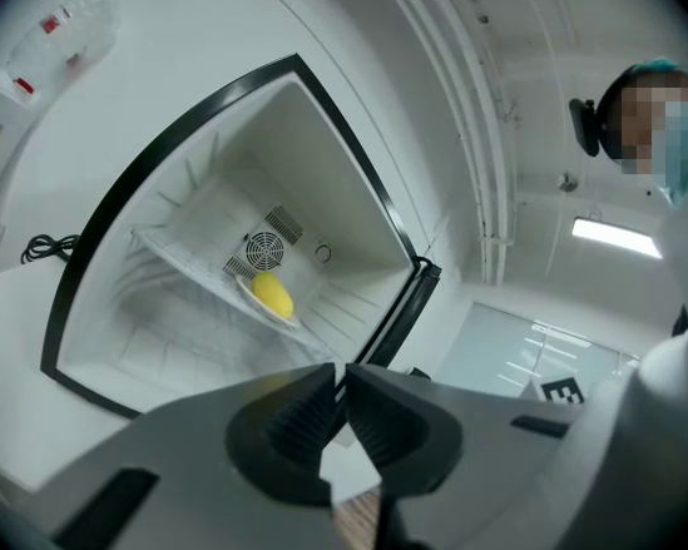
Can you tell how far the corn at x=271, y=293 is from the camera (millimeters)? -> approx. 279mm
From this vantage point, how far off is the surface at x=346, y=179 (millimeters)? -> approx. 257mm
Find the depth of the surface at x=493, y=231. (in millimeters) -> approx. 1719mm
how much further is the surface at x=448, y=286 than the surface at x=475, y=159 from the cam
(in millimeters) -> approx. 983mm
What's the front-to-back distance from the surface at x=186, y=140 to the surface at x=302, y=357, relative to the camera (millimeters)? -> approx. 263mm
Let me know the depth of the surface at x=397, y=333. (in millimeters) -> approx. 327mm
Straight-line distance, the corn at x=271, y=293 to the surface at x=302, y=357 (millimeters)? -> approx. 176mm
